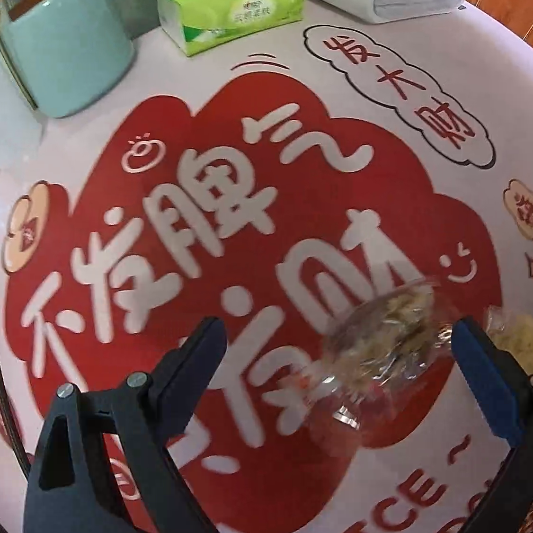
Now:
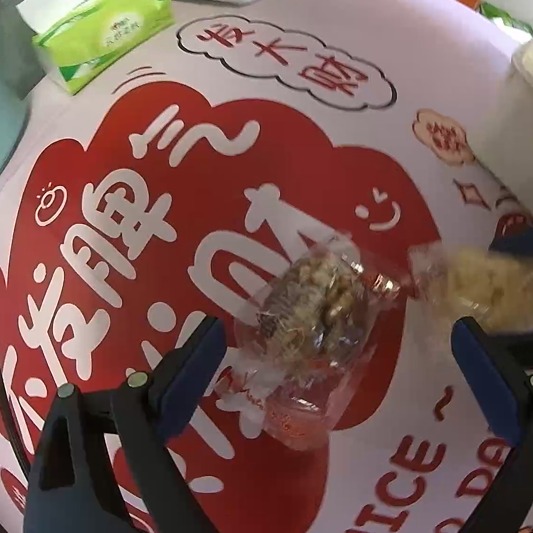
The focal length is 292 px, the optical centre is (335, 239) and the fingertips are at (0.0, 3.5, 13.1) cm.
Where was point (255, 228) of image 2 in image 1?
[350, 248]
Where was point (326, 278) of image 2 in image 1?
[412, 317]
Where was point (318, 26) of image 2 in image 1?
[438, 69]
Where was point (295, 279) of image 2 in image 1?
[381, 309]
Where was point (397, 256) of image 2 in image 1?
[465, 309]
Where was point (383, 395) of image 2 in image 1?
[414, 428]
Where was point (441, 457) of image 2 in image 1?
[438, 497]
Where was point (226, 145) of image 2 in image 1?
[339, 160]
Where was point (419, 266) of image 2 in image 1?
[494, 324]
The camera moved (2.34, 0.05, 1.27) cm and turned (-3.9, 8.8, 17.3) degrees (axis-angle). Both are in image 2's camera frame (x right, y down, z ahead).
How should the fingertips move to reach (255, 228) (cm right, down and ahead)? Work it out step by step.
In image 1: (350, 248)
Lens distortion: small
Corrected for the turn = (350, 248) rotated by (3.9, -8.8, -17.3) degrees = (305, 230)
Parallax in x = 305 − 255 = 50 px
Pixels from centre = 305 − 335 = -30 px
Depth = (focal length × move right − pixels from centre × move ahead) ÷ parallax = (292 × 2.34 − (-30) × 1.27) ÷ 50 = (683.28 − (-38.1)) ÷ 50 = 721.38 ÷ 50 = 14.4 cm
Right of the camera = (x − centre x) × depth ÷ focal length = (255 − 335) × 14.4 ÷ 292 = -3.9 cm
Down from the camera = (y − centre y) × depth ÷ focal length = (228 − 239) × 14.4 ÷ 292 = -0.5 cm
Offset = (right, down, depth) − fingertips = (-3.9, -0.5, 14.4) − (0.0, 3.5, 13.1) = (-3.9, -4.0, 1.3) cm
Between the fingers? no
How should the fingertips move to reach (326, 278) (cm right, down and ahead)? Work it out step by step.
In image 1: (412, 317)
Lens distortion: small
Corrected for the turn = (412, 317) rotated by (3.9, -8.8, -17.3) degrees = (381, 276)
Parallax in x = 381 − 326 = 55 px
Pixels from centre = 381 − 335 = 46 px
Depth = (focal length × move right − pixels from centre × move ahead) ÷ parallax = (292 × 2.34 − 46 × 1.27) ÷ 55 = (683.28 − 58.42) ÷ 55 = 624.86 ÷ 55 = 11.4 cm
Right of the camera = (x − centre x) × depth ÷ focal length = (326 − 335) × 11.4 ÷ 292 = -0.4 cm
Down from the camera = (y − centre y) × depth ÷ focal length = (278 − 239) × 11.4 ÷ 292 = 1.5 cm
Offset = (right, down, depth) − fingertips = (-0.4, 1.5, 11.4) − (0.0, 3.5, 13.1) = (-0.4, -2.0, -1.7) cm
Between the fingers? no
